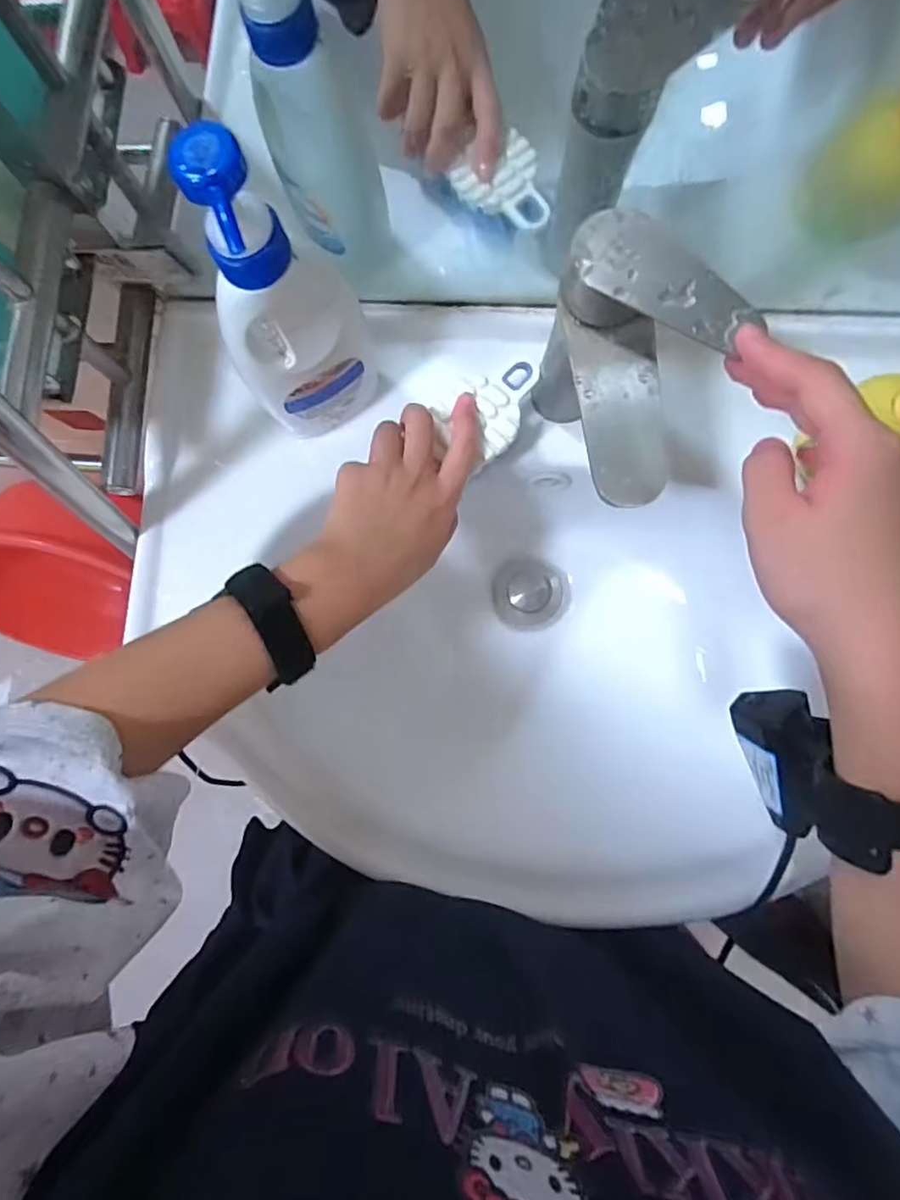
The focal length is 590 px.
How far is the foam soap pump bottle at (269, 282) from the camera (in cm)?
33.4
